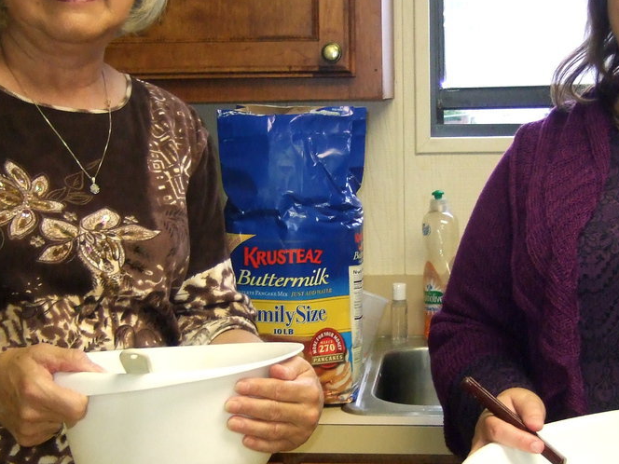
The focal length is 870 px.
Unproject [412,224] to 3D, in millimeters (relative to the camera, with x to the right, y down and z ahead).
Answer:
(212, -16, 1788)

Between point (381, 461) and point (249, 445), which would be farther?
point (381, 461)

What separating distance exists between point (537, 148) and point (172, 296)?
0.48m

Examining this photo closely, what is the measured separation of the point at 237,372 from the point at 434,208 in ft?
3.45

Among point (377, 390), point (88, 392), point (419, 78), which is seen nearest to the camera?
point (88, 392)

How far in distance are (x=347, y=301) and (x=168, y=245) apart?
0.42 metres

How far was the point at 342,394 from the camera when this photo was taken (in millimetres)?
1340

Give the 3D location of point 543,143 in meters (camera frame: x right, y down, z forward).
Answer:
(0.29, -0.11, 1.06)

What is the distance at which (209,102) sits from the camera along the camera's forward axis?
1.51 m

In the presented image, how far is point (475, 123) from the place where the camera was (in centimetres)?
186

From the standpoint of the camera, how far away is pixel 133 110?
1.06m

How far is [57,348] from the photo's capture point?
766mm

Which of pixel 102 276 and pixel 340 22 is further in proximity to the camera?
pixel 340 22

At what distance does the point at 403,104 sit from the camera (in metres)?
1.78

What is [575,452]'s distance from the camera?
0.84m

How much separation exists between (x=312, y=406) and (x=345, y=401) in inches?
18.5

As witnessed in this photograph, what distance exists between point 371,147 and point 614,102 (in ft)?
2.54

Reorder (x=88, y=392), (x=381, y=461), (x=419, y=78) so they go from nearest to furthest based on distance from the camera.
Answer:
(x=88, y=392)
(x=381, y=461)
(x=419, y=78)

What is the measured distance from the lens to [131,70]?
58.8 inches

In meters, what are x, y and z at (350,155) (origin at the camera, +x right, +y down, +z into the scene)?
(0.07, -0.12, 1.39)

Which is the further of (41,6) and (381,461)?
(381,461)

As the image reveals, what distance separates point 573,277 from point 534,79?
105 centimetres

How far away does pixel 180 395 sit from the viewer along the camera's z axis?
731 mm
